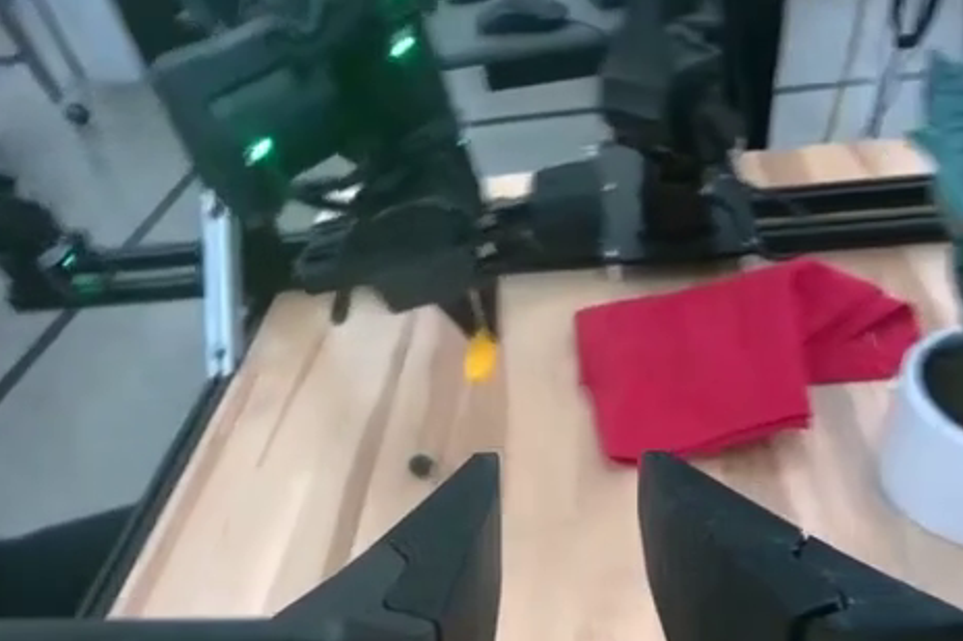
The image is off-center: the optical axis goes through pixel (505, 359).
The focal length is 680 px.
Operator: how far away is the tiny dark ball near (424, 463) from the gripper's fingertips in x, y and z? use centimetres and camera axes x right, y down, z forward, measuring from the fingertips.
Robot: (-6.4, 4.9, 32.9)
